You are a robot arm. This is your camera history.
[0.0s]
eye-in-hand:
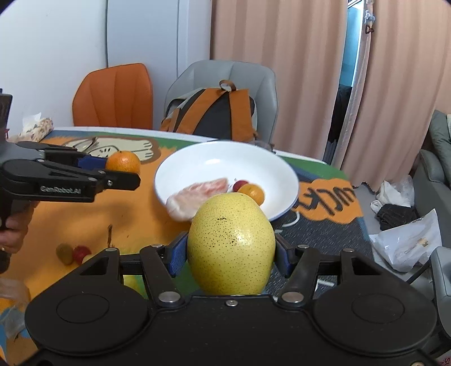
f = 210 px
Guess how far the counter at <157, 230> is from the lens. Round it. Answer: 10 in.
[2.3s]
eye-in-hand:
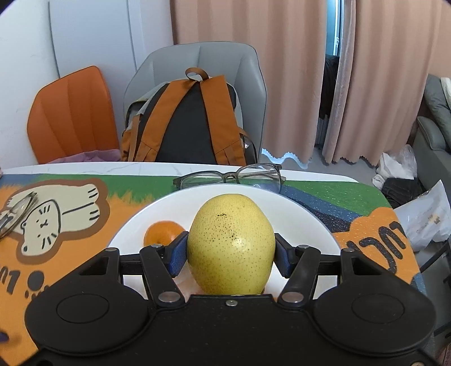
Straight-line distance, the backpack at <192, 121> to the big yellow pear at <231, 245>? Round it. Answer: 18 in.
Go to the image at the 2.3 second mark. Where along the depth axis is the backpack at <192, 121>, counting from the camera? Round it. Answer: 20 in.
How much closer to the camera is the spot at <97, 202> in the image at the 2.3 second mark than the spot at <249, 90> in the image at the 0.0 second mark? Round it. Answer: 17 in.
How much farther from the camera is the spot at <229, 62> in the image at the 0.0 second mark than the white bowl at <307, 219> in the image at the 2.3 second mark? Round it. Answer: 24 in.
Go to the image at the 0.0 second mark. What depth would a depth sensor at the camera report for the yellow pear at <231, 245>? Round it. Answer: 4 in.
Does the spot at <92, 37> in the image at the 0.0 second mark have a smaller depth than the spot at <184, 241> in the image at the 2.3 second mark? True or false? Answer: False.
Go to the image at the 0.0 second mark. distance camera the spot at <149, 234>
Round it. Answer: 10 in.
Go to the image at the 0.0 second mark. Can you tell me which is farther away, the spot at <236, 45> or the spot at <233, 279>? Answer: The spot at <236, 45>.
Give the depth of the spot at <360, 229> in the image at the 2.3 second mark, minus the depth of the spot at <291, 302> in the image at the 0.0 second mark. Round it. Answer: 6 in.
